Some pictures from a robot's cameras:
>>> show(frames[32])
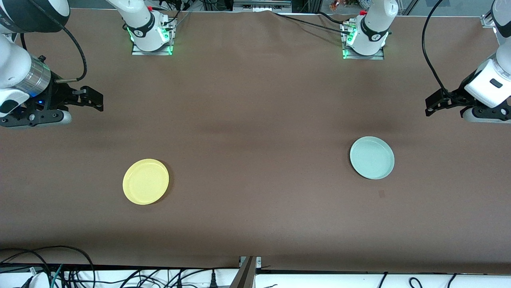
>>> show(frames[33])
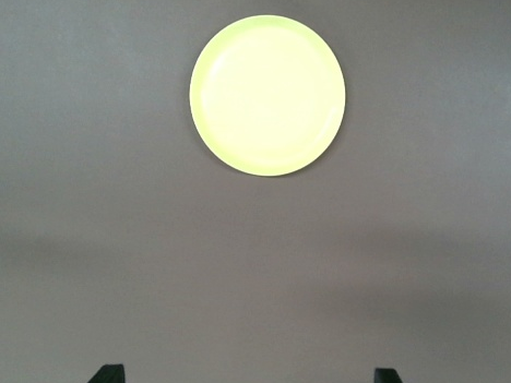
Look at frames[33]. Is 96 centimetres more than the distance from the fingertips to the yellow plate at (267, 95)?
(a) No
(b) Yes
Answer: b
